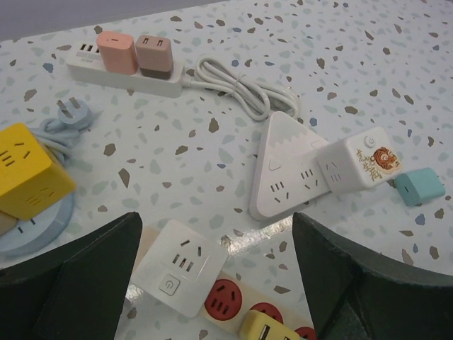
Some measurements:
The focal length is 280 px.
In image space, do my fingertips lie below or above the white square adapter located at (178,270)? above
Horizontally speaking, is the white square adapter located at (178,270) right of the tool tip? nope
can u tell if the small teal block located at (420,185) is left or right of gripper right
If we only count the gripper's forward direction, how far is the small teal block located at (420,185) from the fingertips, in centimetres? ~14 cm
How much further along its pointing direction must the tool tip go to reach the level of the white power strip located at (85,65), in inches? ~11 in
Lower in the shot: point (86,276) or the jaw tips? point (86,276)
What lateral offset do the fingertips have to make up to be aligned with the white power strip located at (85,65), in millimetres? left: 188 mm
